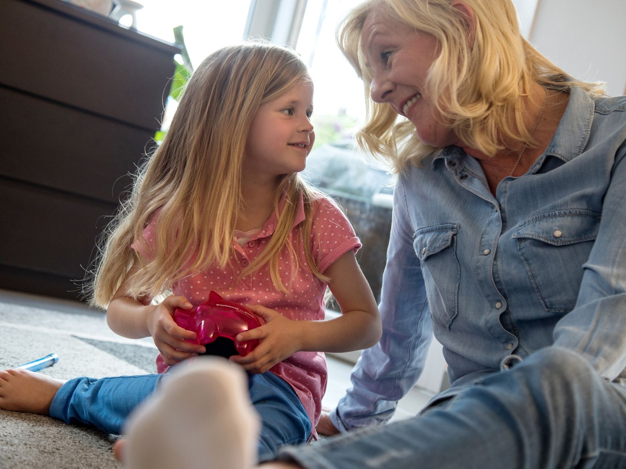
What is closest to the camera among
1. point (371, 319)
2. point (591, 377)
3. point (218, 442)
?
point (218, 442)

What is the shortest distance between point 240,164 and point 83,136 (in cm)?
102

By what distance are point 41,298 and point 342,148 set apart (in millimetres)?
1238

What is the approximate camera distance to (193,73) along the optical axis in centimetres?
122

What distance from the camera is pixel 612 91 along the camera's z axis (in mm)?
1327

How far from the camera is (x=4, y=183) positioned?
1840 mm

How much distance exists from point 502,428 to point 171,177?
2.86 ft

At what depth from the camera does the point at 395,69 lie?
3.22ft

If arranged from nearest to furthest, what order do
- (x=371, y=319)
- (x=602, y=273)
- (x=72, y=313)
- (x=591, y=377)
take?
(x=591, y=377)
(x=602, y=273)
(x=371, y=319)
(x=72, y=313)

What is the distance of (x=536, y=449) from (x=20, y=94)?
5.95 feet

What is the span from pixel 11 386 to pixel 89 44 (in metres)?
1.29

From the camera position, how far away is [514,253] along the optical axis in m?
0.88

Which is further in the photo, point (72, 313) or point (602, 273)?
point (72, 313)

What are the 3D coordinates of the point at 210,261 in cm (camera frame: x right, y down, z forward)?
(-18, 5, 105)

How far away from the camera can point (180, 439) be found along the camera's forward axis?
42 cm

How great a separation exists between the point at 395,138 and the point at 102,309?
1.27 m

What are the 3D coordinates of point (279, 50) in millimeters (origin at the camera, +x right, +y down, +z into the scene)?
(-65, -358, 1156)

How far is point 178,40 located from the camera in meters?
2.22

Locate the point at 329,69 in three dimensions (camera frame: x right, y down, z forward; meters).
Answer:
(0.07, -0.69, 2.49)

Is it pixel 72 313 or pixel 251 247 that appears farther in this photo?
pixel 72 313

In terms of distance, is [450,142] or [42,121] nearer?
[450,142]

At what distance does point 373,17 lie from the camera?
3.33 ft

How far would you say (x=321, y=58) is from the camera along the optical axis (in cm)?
253
